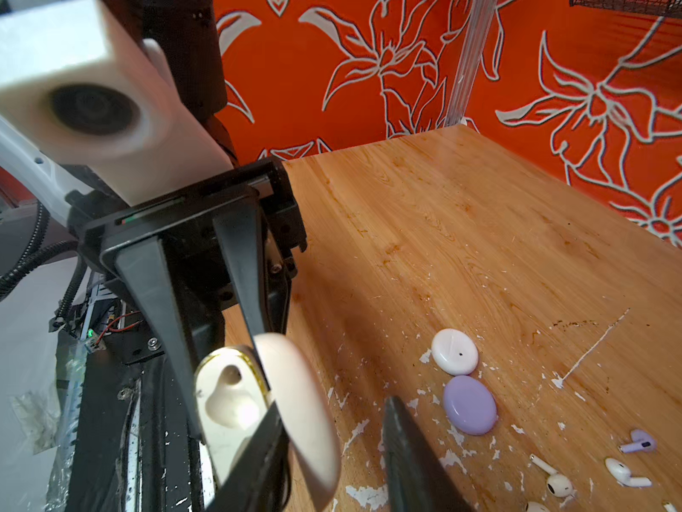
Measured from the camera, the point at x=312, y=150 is 71 centimeters away.
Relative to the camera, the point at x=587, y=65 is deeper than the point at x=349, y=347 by 19 centimeters.
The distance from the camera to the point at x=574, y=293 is 40 centimeters.
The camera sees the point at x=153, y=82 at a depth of 8 centimeters.
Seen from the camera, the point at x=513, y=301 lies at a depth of 39 centimeters.
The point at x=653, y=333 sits 36 centimeters from the camera.
